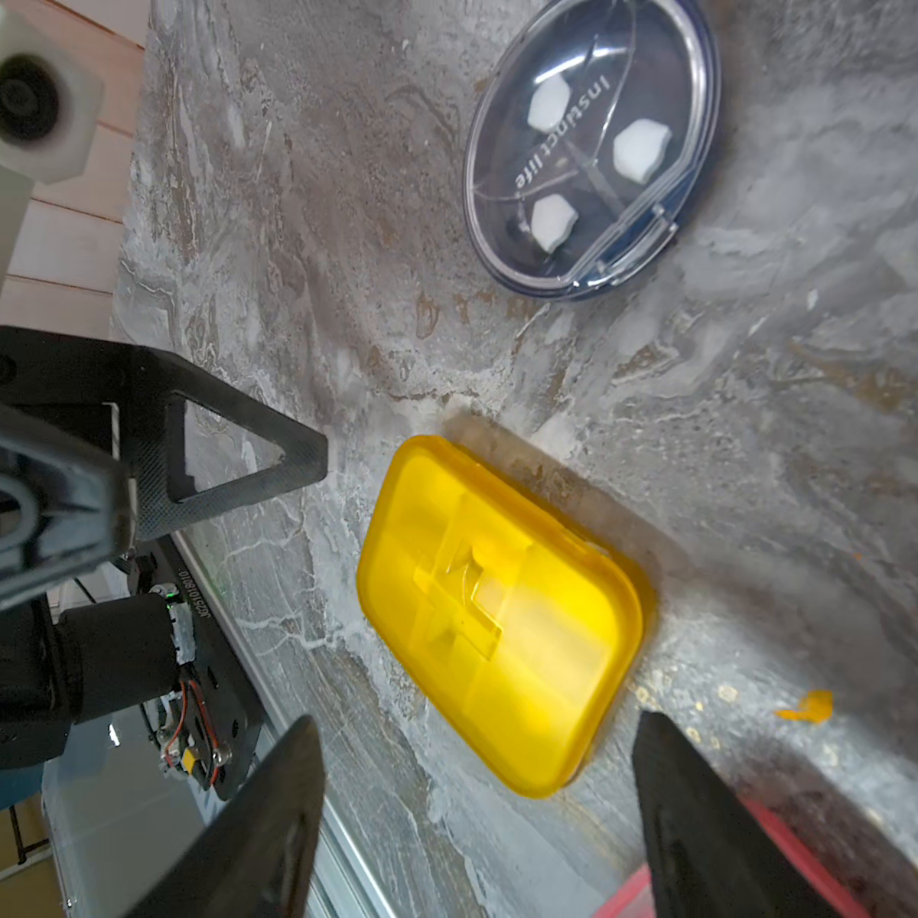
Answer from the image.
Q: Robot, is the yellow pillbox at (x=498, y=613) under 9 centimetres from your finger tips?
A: yes
